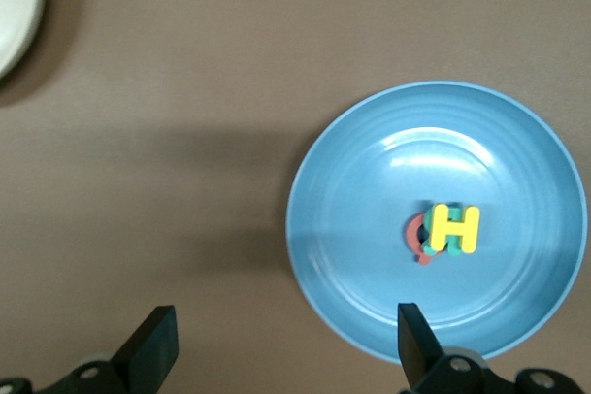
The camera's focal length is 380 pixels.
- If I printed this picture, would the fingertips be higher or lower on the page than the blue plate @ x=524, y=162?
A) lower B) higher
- A)
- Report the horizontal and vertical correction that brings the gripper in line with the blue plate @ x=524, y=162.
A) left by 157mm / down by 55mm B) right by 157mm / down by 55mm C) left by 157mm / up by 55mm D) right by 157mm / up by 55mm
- D)
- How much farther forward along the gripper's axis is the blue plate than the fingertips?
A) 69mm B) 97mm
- B)
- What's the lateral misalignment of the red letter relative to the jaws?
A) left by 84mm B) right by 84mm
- B)
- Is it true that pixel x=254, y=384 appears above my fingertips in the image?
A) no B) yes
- A)
